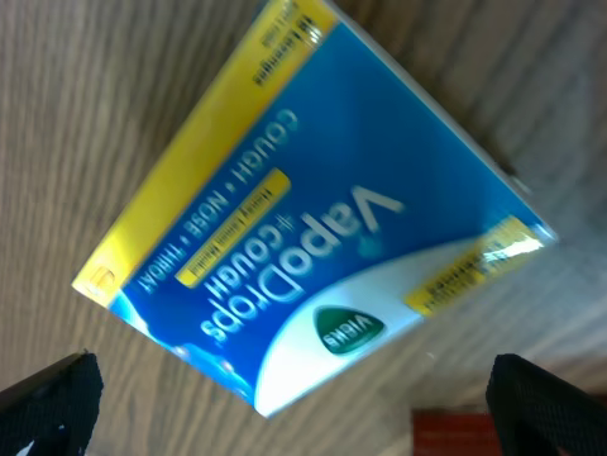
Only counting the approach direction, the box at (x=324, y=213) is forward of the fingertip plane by 2cm.
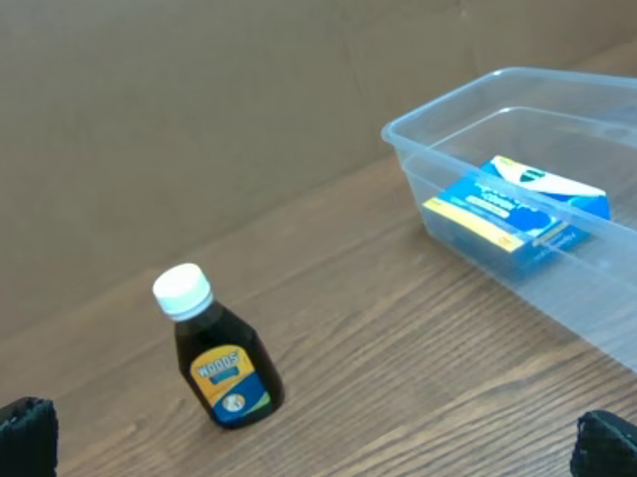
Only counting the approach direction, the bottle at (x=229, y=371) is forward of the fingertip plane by 19cm.
